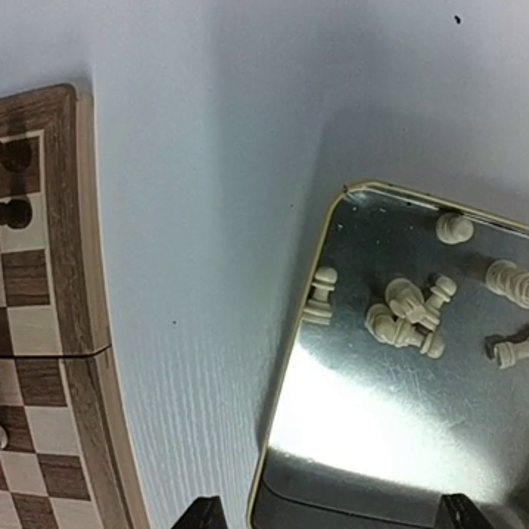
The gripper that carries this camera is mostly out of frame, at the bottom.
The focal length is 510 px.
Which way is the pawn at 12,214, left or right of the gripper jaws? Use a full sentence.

Relative to my fingers, the pawn at 12,214 is on my left.

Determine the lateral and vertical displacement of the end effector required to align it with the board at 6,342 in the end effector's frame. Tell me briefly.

Shift 18.0 cm left and 5.8 cm down.

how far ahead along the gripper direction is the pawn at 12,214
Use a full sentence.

Measured along the approach axis, the fingertips are short of the pawn at 12,214 by 15.1 cm.

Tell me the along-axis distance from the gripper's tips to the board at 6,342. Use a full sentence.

In the pointing direction, the distance still to close between the jaws and the board at 6,342 is 13.7 cm.

